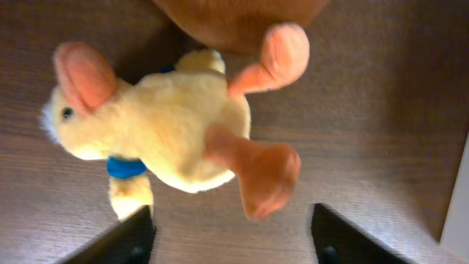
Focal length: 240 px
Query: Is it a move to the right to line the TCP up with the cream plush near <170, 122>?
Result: no
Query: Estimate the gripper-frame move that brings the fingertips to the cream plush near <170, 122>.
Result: left 3.1 centimetres, up 2.5 centimetres, forward 3.7 centimetres
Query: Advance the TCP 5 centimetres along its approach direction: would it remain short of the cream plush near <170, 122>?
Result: no
